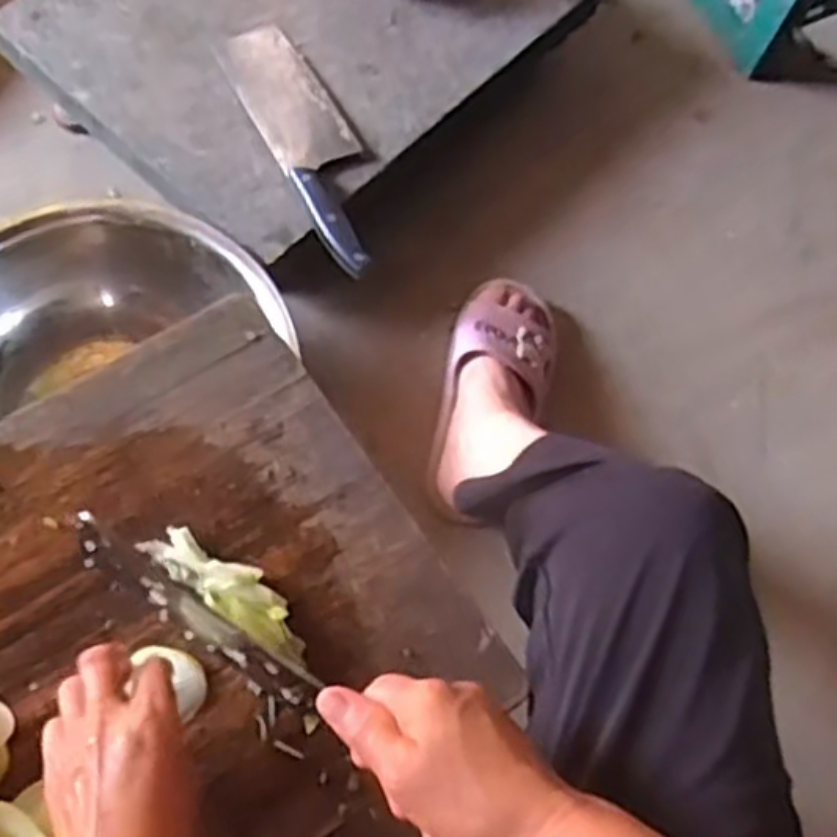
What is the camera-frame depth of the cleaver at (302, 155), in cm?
96.2
